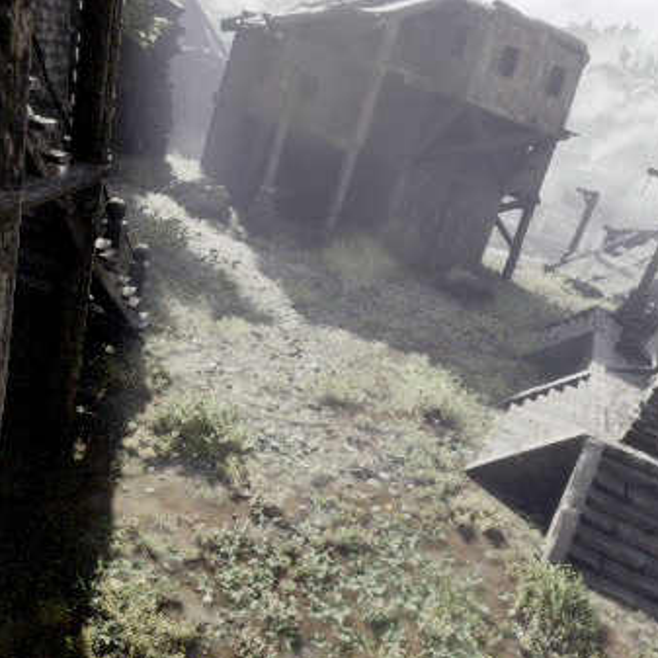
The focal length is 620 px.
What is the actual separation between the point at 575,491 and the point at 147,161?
2254 cm

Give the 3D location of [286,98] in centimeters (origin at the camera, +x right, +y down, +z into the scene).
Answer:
(-134, -755, 2079)

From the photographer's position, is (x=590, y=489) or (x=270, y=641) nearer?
(x=270, y=641)

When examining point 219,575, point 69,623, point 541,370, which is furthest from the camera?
point 541,370

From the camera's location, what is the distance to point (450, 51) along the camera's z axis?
21914mm

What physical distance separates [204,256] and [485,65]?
11.6m

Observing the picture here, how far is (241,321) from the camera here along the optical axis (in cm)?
1475

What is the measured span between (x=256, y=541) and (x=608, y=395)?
8.28 meters

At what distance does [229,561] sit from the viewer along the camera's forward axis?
7515 millimetres

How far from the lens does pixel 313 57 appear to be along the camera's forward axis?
2312 centimetres

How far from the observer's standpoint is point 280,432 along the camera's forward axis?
10.6 m

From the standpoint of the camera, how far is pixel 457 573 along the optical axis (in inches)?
335

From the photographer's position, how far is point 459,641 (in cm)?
736

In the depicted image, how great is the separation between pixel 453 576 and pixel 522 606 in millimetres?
976

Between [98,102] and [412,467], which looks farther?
[412,467]

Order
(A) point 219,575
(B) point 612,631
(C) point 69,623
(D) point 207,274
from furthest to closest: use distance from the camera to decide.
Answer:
(D) point 207,274, (B) point 612,631, (A) point 219,575, (C) point 69,623

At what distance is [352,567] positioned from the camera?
7984mm

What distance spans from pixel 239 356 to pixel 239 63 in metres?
17.4

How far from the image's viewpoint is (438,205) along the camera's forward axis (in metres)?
24.9

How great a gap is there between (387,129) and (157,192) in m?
9.14

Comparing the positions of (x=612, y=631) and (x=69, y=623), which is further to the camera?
(x=612, y=631)

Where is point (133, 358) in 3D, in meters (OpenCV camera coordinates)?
(-3.35, 0.51, 11.12)

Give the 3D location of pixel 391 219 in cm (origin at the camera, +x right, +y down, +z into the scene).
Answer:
(248, -423, 2413)
